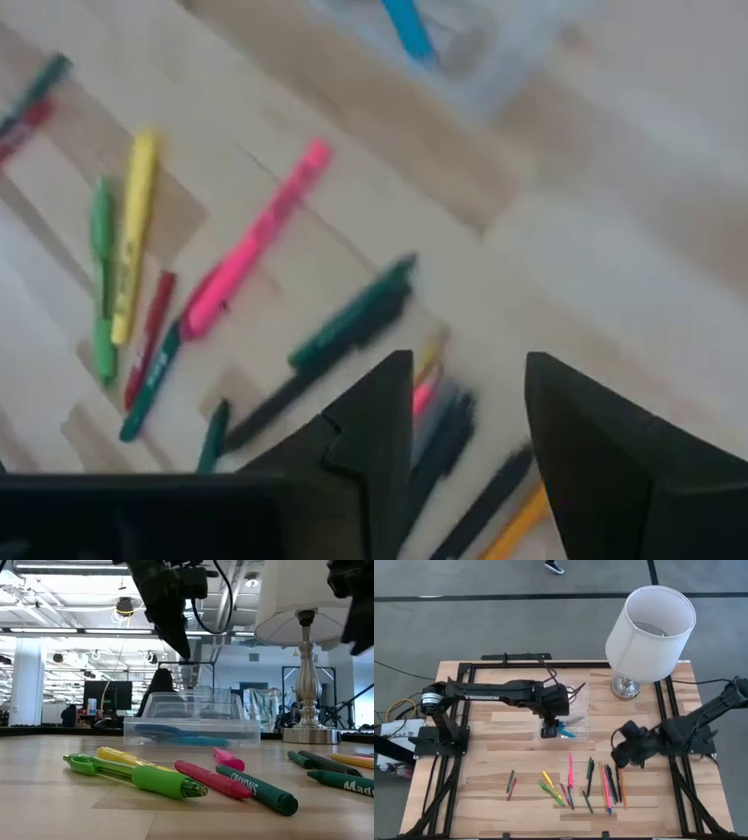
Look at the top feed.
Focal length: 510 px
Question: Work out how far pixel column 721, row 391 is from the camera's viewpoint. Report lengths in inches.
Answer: 7.5 inches.

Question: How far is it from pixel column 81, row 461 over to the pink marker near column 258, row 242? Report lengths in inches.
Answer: 7.4 inches.

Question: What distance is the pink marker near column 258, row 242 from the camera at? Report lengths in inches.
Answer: 11.4 inches.

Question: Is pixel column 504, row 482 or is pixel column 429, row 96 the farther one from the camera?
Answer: Pixel column 429, row 96.

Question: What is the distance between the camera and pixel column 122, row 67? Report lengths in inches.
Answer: 14.4 inches.

